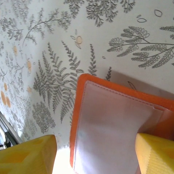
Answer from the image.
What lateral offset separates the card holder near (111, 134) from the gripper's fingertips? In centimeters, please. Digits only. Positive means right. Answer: 1.1
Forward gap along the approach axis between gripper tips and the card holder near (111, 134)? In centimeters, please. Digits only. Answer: 0.9
